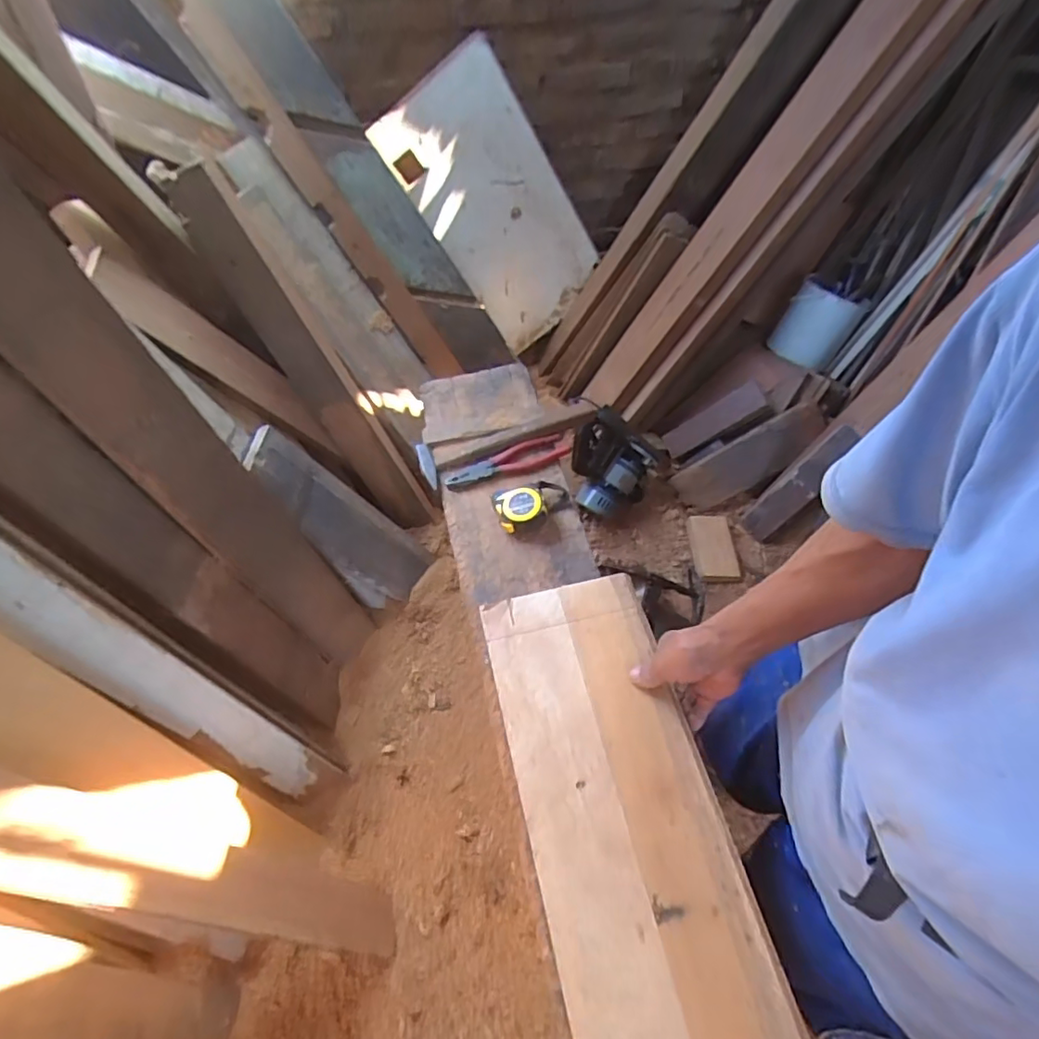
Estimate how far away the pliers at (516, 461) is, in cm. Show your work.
Edges: (444, 485), (573, 442)
True span across the view ≈ 20.6 cm
Span in the image = √((573 − 444)² + (485 − 442)²) = 136 px
Focal length ≈ 580 px
Distance from the camera = focal length × true span ÷ span in the image = 580 × 20.6 ÷ 136 = 87.9 cm
